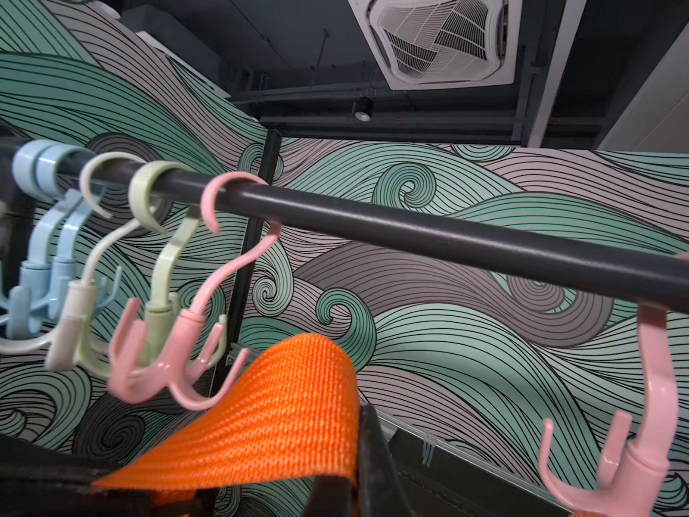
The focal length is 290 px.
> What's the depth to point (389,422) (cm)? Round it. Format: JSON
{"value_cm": 60}
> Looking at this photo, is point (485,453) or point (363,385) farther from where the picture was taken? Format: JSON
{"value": "point (363,385)"}
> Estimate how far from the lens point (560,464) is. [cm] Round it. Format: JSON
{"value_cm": 48}
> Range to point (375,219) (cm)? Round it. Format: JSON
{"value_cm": 14}
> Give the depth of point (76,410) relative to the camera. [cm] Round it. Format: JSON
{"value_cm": 55}
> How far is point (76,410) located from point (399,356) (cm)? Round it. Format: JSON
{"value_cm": 63}
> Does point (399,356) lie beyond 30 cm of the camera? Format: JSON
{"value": true}
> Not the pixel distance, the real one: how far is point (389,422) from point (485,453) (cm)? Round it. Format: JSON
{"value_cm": 18}
